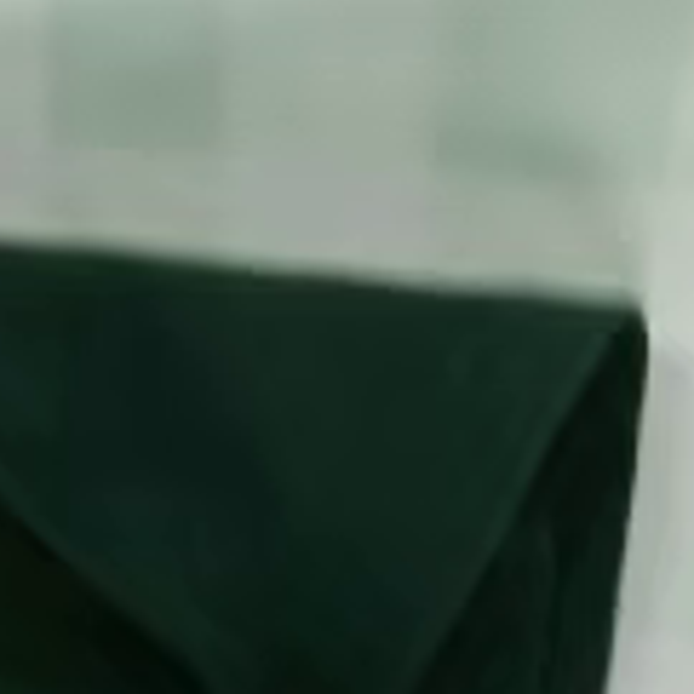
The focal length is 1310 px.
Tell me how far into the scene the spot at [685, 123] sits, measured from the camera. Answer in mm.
That's 219 millimeters.
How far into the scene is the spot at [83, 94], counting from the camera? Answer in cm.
Approximately 26.6 centimeters.
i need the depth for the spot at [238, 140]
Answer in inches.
Maybe 10.0 inches.
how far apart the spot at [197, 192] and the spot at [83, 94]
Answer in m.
Approximately 0.031 meters.
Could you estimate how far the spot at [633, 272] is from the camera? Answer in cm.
The spot at [633, 272] sits about 22.7 centimeters away.
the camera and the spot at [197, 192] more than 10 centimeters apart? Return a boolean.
true
